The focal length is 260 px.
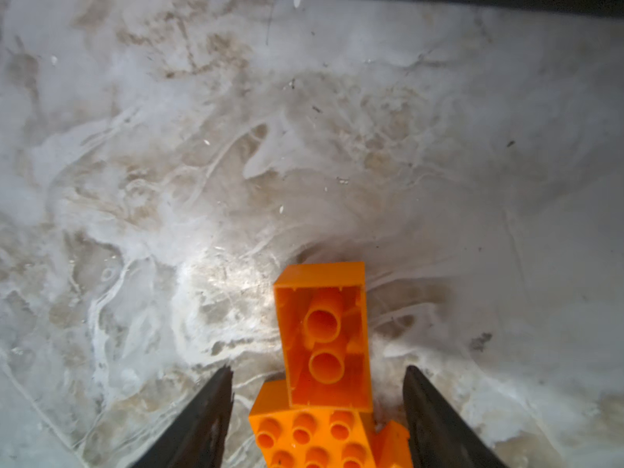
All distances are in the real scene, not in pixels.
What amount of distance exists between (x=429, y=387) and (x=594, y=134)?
0.093m

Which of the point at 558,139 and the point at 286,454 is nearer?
the point at 558,139

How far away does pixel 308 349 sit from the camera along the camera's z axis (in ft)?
0.340

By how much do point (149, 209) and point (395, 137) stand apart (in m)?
0.111

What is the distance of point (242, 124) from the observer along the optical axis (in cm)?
10.5

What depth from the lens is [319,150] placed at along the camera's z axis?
0.333ft

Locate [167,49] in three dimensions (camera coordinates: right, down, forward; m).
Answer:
(-0.057, -0.068, 0.104)

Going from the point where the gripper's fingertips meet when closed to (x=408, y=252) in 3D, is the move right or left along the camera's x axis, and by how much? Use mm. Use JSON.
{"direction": "right", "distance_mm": 37}

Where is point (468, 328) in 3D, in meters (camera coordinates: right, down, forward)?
(0.064, 0.036, 0.105)

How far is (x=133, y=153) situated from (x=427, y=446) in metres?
0.151

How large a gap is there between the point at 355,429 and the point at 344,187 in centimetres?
9.0

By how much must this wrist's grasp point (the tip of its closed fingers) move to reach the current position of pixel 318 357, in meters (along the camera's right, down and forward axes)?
(0.001, -0.006, 0.004)

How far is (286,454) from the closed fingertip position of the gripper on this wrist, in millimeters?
45

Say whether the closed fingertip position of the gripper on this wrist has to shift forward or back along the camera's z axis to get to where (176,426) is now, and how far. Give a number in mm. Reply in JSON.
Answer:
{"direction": "back", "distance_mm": 27}

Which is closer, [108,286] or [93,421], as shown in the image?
[108,286]

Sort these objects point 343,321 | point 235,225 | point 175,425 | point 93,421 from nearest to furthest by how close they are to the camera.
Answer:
point 175,425 < point 343,321 < point 235,225 < point 93,421

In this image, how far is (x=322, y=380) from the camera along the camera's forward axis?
3.86 inches

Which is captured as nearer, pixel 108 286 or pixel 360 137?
pixel 360 137

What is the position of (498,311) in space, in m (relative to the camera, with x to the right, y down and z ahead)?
(0.073, 0.028, 0.101)

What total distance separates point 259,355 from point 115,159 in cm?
10.7

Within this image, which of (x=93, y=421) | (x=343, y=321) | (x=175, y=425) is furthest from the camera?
(x=93, y=421)

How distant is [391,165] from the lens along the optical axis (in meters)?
0.097

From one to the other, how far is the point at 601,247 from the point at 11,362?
306 millimetres

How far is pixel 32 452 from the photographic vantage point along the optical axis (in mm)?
184

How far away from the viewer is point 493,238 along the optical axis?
9.6cm

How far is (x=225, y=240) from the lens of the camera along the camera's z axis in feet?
0.387

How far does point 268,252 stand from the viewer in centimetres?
11.5
